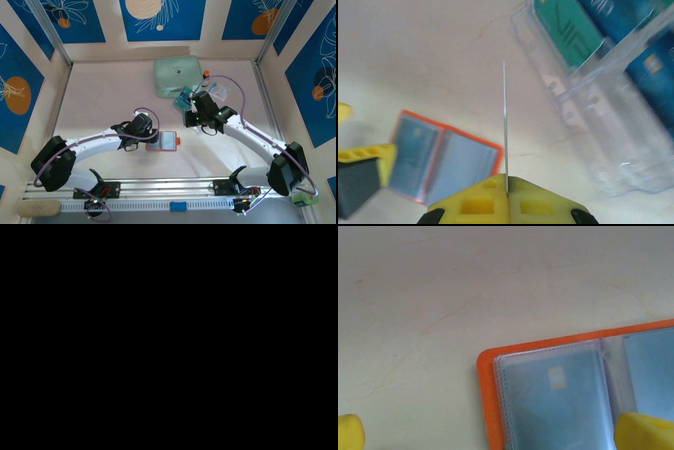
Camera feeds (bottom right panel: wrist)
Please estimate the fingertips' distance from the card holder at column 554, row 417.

5.4 cm

